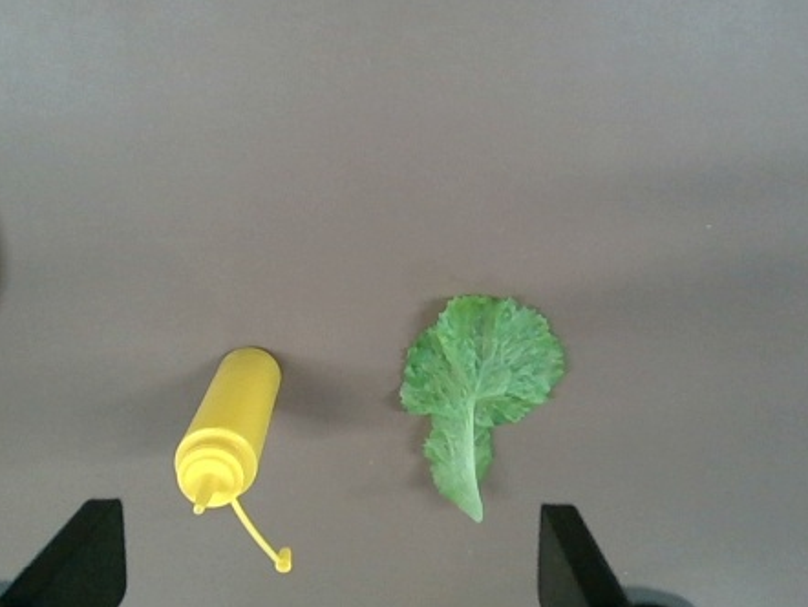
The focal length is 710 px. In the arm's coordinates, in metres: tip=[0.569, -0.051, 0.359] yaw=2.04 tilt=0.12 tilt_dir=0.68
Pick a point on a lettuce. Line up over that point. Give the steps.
Lettuce: at (478, 379)
Where the gripper would land: (352, 231)
Error right in the image: about 0.091 m
Error up in the image: about -0.109 m
Image right, in the arm's axes = (cos(yaw), sin(yaw)) = (cos(2.04), sin(2.04)) = (-0.452, 0.892)
Image up, in the arm's axes = (-sin(yaw), cos(yaw)) = (-0.892, -0.452)
Move = error right * image right + error up * image up = 0.091 * (-0.452, 0.892) + (-0.109) * (-0.892, -0.452) = (0.056, 0.130) m
New position = tip + move = (0.569, -0.051) + (0.056, 0.130) = (0.625, 0.079) m
Length of the move = sqrt(0.056^2 + 0.130^2) = 0.142 m
Lined up to begin with (within 0.02 m)? 0.142 >= 0.02, so no
